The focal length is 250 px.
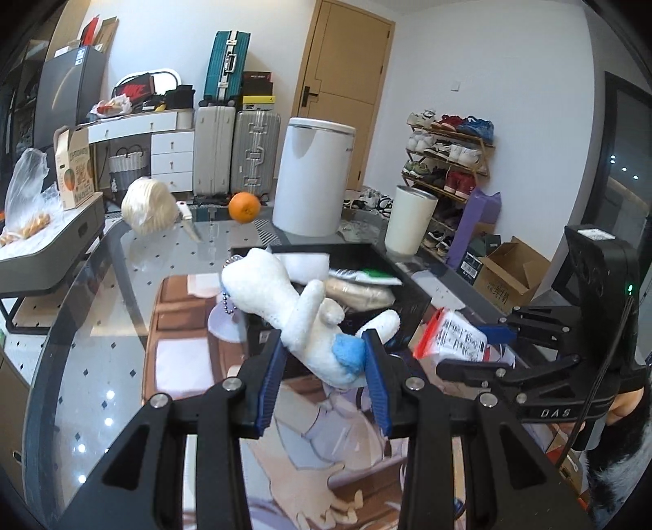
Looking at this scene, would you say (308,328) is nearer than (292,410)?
Yes

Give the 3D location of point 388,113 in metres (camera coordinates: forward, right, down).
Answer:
(2.234, 0.655, -1.596)

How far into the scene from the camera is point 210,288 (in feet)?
0.97

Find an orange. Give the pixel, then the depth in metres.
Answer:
[243, 207], 0.454 metres

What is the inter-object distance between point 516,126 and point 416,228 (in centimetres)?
153.8

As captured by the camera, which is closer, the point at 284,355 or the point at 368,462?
the point at 284,355

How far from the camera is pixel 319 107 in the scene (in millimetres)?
2142

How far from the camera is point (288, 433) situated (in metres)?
0.16

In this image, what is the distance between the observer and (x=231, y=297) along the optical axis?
12.5 centimetres

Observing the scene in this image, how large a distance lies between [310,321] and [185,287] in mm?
247

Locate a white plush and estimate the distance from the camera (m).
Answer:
(302, 322), 0.110 m

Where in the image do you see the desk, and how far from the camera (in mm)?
(122, 326), 208 mm

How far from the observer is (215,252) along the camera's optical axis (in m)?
0.38

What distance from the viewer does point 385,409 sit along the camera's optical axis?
0.07 meters

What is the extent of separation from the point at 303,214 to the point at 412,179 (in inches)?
64.13

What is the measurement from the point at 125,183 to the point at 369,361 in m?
2.21

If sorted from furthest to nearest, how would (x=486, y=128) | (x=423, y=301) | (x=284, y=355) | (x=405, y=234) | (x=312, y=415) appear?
(x=486, y=128) > (x=405, y=234) > (x=423, y=301) > (x=312, y=415) > (x=284, y=355)

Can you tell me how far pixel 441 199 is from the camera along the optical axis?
1.68 m

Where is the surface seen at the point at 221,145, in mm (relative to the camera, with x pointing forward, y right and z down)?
(1593, -770, -884)

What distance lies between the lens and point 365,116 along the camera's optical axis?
7.735ft

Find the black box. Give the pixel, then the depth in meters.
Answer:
[412, 286], 0.252 meters
